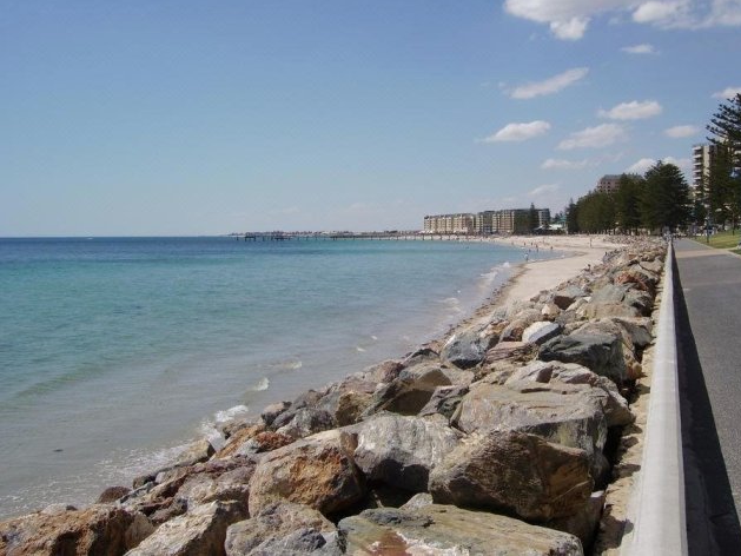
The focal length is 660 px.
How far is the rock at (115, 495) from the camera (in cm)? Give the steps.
Endpoints: (96, 502), (129, 489)
Actual size ≈ 37.3 cm
Apparent size = √((129 - 96)² + (502 - 489)²) = 35 px
Depth = focal length · actual size / apparent size = 660 · 37.3 / 35 = 703.4 cm
